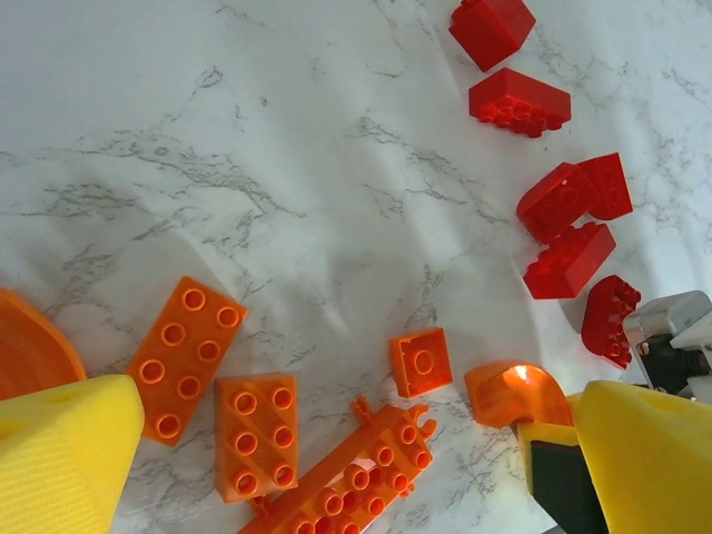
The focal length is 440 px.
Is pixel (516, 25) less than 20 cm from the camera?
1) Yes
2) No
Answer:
2
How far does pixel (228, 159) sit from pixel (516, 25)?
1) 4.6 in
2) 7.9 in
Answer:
2
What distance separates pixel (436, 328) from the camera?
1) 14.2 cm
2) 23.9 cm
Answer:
2
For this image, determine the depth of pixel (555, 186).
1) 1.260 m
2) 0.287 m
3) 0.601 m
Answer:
2
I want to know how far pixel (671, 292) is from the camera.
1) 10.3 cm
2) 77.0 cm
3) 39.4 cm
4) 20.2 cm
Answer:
3
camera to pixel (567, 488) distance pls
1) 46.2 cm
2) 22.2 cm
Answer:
2
